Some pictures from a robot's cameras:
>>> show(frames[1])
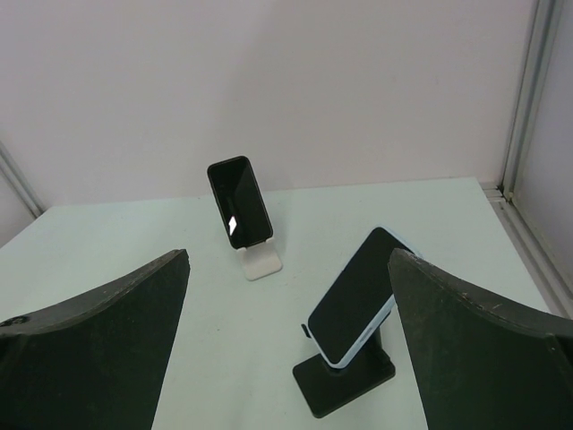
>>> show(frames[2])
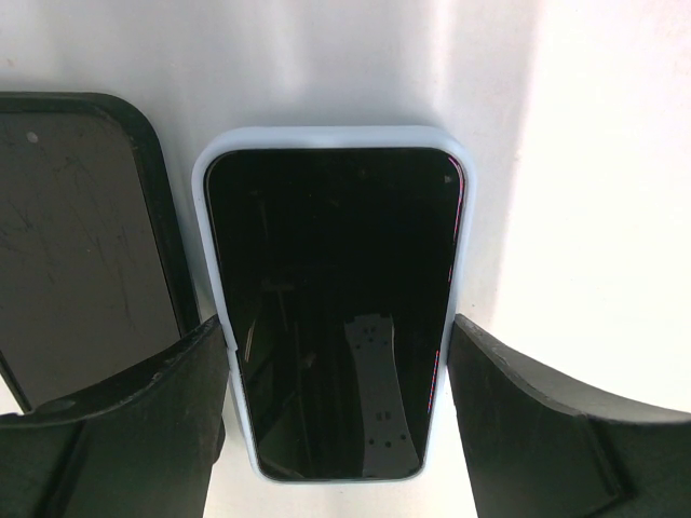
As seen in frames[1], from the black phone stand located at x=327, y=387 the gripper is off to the left.
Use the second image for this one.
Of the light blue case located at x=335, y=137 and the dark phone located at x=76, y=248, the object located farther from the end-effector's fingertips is the dark phone.
